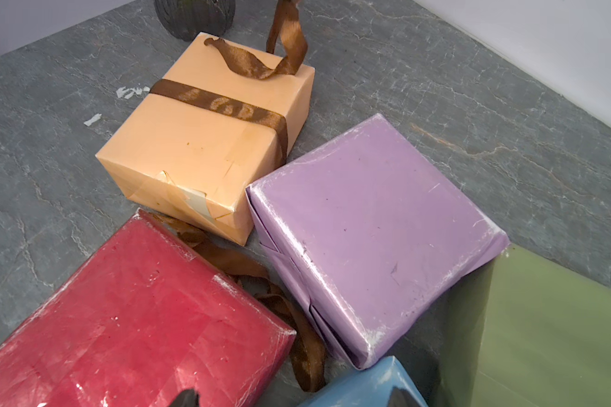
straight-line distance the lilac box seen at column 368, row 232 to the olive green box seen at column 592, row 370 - 6.4 inches
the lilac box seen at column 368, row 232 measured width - 5.6 inches
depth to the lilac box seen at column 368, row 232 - 8.3 inches
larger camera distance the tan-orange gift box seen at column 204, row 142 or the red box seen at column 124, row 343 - The tan-orange gift box
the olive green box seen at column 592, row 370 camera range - 7.8 inches
